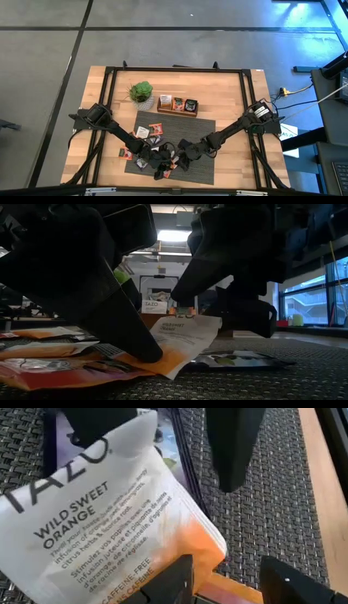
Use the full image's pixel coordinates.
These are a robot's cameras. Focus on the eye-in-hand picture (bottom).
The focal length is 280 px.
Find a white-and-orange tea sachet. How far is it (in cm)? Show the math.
Position in the image: (88, 525)
Endpoints: (12, 581), (186, 490)
Apparent span = sqrt((186 - 12)**2 + (581 - 490)**2) = 196 px
Real span ~ 5.8 cm
Depth = focal length * real span / apparent span = 280 * 5.8 / 196 = 8.3 cm
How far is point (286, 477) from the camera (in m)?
0.14
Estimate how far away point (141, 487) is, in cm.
8.8
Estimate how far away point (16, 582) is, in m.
0.07
